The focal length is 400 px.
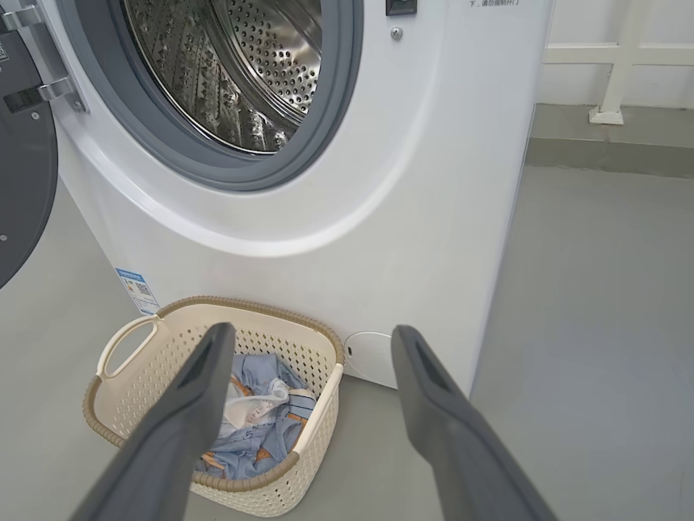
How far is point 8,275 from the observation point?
0.43m

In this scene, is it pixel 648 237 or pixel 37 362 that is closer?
pixel 37 362

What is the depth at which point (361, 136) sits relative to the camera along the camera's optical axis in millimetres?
345

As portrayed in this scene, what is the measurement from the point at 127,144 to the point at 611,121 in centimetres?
102.7

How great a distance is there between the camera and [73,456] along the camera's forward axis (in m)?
0.49

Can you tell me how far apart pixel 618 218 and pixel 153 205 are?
0.83 metres

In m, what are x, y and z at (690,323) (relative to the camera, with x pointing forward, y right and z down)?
(0.612, 0.483, 0.089)

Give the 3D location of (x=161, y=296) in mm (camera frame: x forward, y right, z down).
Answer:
(621, -298, 57)

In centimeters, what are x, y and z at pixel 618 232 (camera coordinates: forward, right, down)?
(79.5, 49.4, -5.1)

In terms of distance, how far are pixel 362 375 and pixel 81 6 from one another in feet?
1.70

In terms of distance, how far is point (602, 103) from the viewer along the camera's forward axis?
3.238 feet

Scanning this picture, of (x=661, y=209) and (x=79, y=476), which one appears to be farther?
(x=661, y=209)

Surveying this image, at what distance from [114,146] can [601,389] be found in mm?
676

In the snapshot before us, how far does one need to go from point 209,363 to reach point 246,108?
1.672 ft

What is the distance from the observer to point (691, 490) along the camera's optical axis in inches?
17.17

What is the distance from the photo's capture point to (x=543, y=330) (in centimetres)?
62.0

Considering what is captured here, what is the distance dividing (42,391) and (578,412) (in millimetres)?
766

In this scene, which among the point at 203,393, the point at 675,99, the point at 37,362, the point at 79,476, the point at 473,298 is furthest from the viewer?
the point at 675,99

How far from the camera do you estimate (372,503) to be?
440 mm

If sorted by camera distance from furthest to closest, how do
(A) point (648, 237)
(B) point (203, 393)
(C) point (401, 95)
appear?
(A) point (648, 237), (C) point (401, 95), (B) point (203, 393)

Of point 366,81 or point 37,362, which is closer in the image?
point 366,81

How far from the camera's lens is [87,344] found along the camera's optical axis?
2.153ft

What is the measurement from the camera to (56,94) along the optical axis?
0.41 m
